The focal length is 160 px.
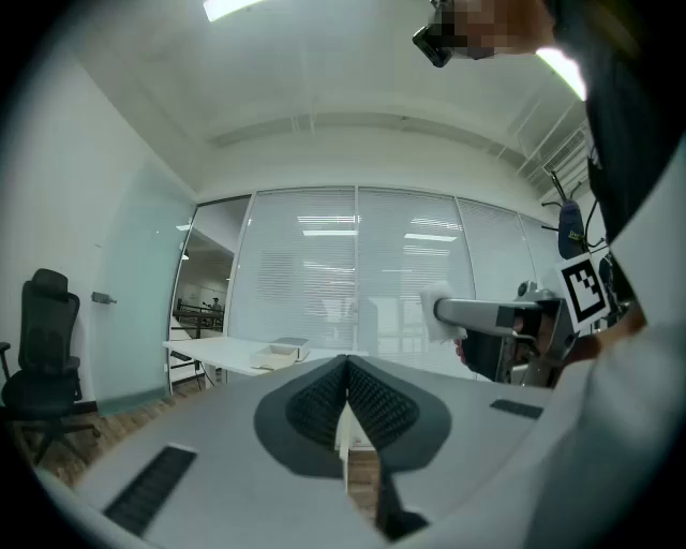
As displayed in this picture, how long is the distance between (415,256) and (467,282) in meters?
0.523

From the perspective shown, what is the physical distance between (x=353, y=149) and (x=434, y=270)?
62.14 inches

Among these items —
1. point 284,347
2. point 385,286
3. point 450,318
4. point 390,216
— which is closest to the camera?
point 450,318

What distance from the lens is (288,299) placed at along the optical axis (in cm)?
121.9

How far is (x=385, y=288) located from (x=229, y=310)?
4.300 ft

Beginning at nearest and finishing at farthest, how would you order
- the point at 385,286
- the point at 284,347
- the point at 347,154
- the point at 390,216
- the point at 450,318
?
1. the point at 450,318
2. the point at 284,347
3. the point at 385,286
4. the point at 390,216
5. the point at 347,154

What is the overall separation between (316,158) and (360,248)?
1194 mm

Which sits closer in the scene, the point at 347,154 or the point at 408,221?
the point at 408,221

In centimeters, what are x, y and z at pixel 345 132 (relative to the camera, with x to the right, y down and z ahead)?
(1.7, -182.3, 167.9)

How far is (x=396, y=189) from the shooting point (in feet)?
4.629

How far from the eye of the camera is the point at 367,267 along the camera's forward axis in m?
1.251

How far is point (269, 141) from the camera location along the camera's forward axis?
1.702 metres

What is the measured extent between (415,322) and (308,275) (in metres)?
0.903

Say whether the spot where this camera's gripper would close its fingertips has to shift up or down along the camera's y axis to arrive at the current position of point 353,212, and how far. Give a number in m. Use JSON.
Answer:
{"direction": "up", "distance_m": 0.601}

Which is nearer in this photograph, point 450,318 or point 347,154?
point 450,318

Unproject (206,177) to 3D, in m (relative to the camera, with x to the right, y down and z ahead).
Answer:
(-1.867, -1.316, 1.593)

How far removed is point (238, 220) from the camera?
2081 mm

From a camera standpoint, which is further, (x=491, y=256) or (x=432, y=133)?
(x=432, y=133)

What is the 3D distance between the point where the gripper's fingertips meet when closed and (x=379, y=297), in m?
1.117

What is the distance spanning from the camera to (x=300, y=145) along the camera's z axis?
1.632 meters

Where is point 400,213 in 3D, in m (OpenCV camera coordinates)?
(0.504, -0.547, 1.365)

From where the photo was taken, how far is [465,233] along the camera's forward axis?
128.8 centimetres

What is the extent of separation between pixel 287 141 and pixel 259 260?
5.383 ft

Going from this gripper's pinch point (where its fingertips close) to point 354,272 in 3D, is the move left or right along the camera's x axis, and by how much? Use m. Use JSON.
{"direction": "right", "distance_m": 0.068}

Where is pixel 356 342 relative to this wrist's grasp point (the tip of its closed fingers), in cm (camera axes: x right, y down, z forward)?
(7.9, 43.8, 100.0)

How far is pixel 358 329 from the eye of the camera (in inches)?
44.68

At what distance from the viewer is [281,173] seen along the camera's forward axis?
1.513 metres
